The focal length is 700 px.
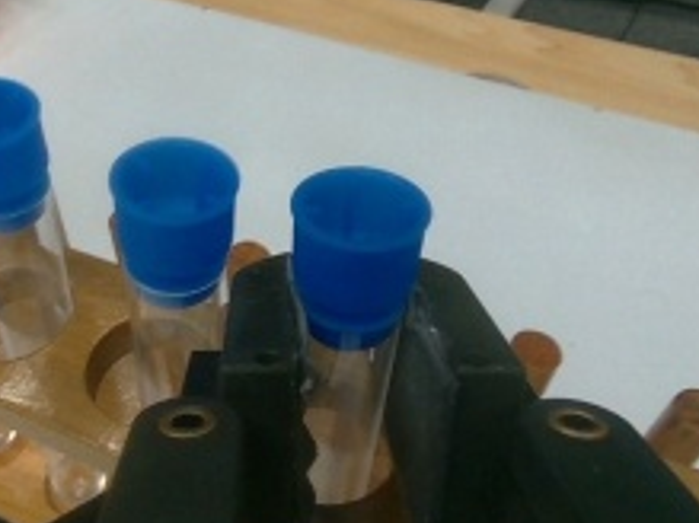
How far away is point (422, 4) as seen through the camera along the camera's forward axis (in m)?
0.42

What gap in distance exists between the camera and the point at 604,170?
0.952 feet

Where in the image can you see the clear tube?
(355,361)

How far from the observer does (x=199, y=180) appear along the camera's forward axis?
8.7 cm

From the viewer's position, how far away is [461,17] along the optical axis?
1.339ft

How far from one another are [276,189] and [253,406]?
0.671 ft

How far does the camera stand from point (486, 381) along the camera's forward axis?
2.93 inches

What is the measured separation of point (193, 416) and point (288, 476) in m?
0.01

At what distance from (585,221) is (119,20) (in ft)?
0.81

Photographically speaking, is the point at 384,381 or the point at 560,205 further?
the point at 560,205

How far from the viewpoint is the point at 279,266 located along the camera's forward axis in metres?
0.09

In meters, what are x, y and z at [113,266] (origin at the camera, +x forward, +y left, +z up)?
(0.126, 0.044, -0.001)

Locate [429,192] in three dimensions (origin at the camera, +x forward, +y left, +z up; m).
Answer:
(0.274, -0.030, 0.026)

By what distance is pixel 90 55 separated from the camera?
1.076 ft

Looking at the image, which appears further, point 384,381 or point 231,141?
point 231,141

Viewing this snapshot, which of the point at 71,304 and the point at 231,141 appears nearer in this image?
the point at 71,304

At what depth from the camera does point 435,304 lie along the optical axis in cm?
8.8

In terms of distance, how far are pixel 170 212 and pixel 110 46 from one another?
0.29 metres
